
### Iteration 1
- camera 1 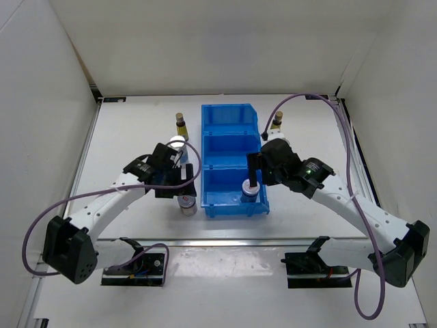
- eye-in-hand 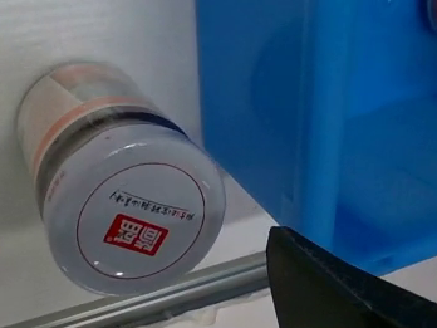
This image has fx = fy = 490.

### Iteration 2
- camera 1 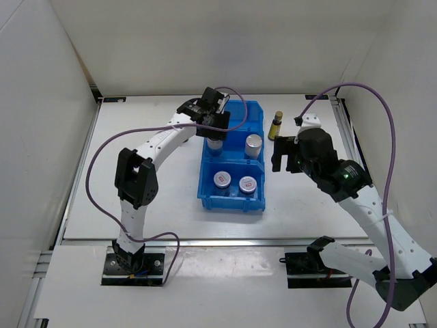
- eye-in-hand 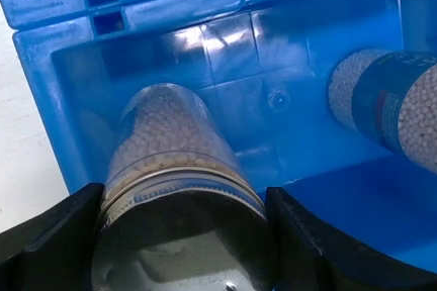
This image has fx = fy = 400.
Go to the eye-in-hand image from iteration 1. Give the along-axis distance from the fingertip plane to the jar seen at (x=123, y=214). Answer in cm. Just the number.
1

